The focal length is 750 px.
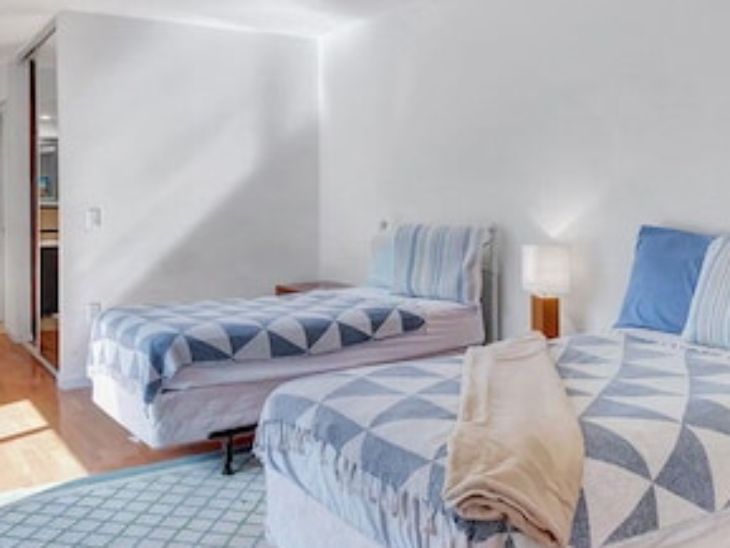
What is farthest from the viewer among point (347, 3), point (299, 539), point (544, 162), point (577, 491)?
point (347, 3)

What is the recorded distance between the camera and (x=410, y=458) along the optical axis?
1.88 m

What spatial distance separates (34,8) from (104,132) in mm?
939

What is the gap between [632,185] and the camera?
3680mm

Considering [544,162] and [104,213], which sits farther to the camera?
[104,213]

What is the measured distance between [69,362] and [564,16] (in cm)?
382

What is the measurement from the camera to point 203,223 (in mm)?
5510

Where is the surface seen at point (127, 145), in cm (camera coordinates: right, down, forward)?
(-168, -92, 515)

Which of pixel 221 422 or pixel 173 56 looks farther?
pixel 173 56

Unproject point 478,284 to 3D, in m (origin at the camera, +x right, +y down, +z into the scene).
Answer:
(0.66, 0.04, 4.40)

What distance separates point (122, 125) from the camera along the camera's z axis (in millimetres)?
5114

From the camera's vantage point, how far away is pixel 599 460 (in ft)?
6.14

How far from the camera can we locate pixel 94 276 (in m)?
5.09

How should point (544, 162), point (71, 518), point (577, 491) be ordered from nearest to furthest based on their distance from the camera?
point (577, 491) → point (71, 518) → point (544, 162)

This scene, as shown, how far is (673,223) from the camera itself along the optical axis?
11.5 ft

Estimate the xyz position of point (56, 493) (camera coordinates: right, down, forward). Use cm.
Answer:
(-135, 95, 331)

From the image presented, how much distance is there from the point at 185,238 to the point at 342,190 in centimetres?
126

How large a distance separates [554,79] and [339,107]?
7.04 feet

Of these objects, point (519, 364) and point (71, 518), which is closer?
point (519, 364)

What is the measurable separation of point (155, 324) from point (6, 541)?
115 cm

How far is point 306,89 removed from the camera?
5878mm

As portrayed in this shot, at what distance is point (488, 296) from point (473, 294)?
0.23 metres

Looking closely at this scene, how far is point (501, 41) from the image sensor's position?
430 centimetres
